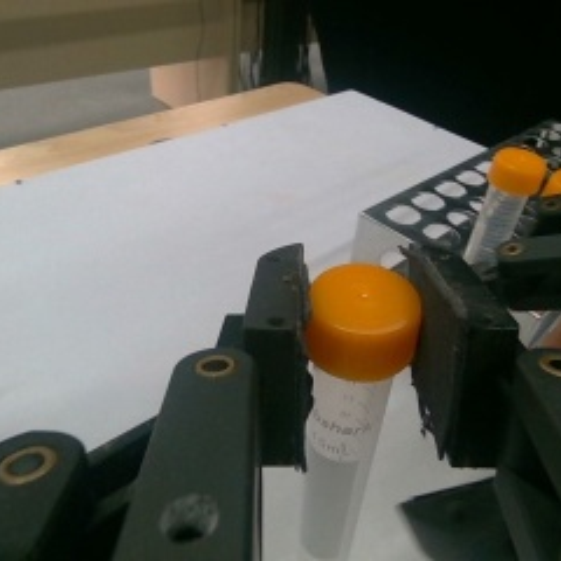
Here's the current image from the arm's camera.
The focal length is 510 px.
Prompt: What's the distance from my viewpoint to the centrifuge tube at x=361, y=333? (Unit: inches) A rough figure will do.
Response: about 4 inches

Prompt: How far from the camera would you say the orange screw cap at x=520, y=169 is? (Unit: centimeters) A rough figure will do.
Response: about 20 centimeters

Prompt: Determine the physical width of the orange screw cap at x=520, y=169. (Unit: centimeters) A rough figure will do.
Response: about 2 centimeters

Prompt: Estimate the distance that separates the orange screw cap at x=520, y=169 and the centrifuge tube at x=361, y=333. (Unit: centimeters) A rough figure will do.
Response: about 15 centimeters

